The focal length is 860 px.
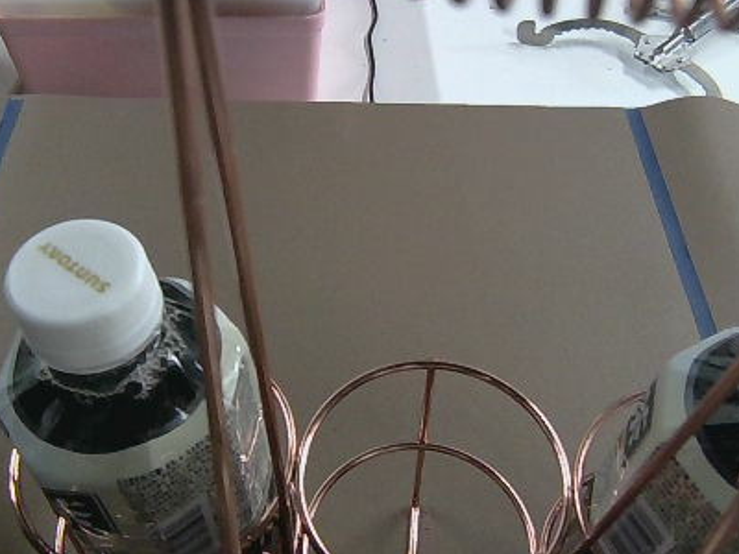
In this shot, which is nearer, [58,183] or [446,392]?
[446,392]

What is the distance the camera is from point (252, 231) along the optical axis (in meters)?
0.486

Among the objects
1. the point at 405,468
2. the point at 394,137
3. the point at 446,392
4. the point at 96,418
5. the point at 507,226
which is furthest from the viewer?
the point at 394,137

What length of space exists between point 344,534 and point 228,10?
1.295ft

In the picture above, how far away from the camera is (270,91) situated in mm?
674

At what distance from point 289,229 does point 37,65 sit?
0.276 metres

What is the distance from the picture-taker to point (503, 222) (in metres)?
0.497

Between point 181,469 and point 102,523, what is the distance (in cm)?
3.1

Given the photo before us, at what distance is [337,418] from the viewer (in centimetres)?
41.0

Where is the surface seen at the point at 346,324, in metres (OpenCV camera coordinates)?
(-0.012, 0.025, 0.447)

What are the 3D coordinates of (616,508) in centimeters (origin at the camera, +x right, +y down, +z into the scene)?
(6.5, 6.1, 22.5)

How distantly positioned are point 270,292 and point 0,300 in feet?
0.454

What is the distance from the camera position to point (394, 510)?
0.382 m

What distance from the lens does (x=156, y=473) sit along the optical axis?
205mm

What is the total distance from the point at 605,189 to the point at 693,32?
0.345 metres

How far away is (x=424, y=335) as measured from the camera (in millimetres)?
444

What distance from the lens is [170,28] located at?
100 millimetres

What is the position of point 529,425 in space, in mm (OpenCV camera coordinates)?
(77, 72, 412)

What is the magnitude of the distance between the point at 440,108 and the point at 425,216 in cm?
10.0

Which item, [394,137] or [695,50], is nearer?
[394,137]

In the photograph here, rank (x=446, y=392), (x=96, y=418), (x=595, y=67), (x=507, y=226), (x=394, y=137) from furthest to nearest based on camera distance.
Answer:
(x=595, y=67), (x=394, y=137), (x=507, y=226), (x=446, y=392), (x=96, y=418)

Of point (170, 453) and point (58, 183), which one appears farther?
point (58, 183)

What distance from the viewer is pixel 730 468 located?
0.204 m
